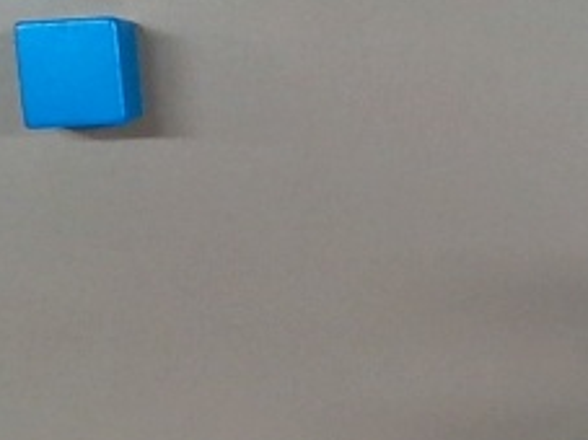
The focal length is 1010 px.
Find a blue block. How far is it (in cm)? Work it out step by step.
Location: (76, 66)
Edges: (20, 76), (139, 71)
Size in the image = sqrt((139 - 20)^2 + (76 - 71)^2) = 119 px
Real size ≈ 5.6 cm
Distance = focal length * real size / size in the image = 1010 * 5.6 / 119 = 47.5 cm
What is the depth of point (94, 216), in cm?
53.6
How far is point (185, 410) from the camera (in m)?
0.561
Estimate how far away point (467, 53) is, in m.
0.522
